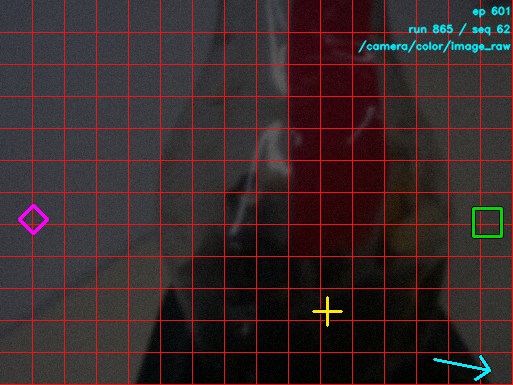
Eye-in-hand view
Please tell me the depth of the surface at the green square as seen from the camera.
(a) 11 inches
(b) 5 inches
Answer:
(a) 11 inches
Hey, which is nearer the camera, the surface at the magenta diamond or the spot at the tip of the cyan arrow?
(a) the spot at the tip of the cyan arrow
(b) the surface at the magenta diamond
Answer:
(a) the spot at the tip of the cyan arrow
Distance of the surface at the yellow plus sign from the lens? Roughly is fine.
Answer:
3 inches.
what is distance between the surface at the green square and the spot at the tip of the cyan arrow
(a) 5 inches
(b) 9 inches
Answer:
(a) 5 inches
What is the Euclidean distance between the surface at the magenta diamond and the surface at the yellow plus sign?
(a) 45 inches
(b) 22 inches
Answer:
(b) 22 inches
